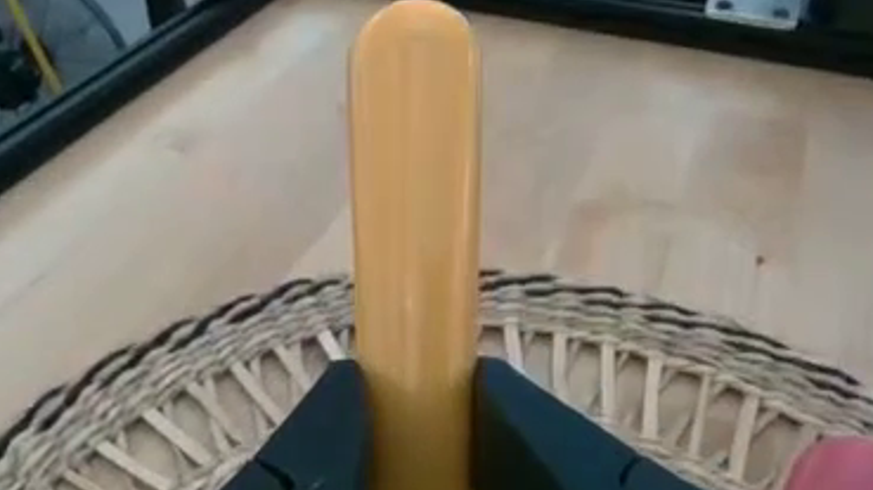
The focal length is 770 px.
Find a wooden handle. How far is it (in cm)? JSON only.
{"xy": [412, 327], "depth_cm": 9.5}
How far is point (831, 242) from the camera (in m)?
0.325
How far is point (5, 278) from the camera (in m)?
0.331
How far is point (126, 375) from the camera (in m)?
0.279
